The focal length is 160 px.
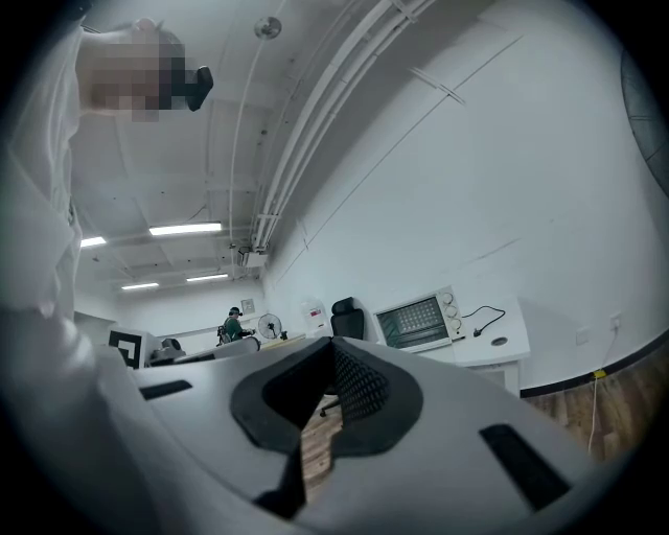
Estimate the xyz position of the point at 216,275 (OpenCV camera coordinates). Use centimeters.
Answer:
(-338.1, 30.7, 390.2)

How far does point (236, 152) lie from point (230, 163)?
221 mm

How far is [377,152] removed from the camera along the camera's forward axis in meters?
1.24

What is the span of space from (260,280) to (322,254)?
14.327 ft

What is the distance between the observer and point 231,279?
16.620 feet

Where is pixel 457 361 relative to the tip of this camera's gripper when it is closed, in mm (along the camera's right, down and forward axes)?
(452, 298, 326)

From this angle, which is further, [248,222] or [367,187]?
[248,222]

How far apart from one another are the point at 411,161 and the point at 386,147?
1.018 ft

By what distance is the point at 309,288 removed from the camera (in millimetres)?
2546

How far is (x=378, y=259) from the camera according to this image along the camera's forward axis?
140.0cm

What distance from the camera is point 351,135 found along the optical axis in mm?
1465

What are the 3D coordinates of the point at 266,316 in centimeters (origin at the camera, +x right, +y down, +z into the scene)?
(-216.6, 162.4, 460.4)

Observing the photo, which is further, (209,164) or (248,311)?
(248,311)

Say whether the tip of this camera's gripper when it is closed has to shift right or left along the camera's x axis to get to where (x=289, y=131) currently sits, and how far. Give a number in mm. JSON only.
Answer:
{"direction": "left", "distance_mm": 612}

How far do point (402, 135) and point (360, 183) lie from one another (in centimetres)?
59.9

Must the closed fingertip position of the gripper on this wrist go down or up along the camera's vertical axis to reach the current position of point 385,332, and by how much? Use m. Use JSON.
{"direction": "down", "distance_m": 0.314}

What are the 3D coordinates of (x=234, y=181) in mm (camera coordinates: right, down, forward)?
(-1820, -1520, 2387)

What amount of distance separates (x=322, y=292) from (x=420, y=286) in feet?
4.69

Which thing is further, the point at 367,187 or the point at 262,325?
the point at 262,325

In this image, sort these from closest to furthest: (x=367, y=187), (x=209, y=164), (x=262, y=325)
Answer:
(x=367, y=187) → (x=209, y=164) → (x=262, y=325)

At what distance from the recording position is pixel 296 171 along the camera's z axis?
175.9 centimetres

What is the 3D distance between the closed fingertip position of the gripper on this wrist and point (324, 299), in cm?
216.7

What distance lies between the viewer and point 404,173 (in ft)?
3.57

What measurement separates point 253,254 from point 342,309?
2.85 metres

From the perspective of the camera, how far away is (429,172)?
934mm

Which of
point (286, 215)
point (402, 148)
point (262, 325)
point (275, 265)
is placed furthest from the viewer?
point (262, 325)

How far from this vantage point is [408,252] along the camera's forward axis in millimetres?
1160
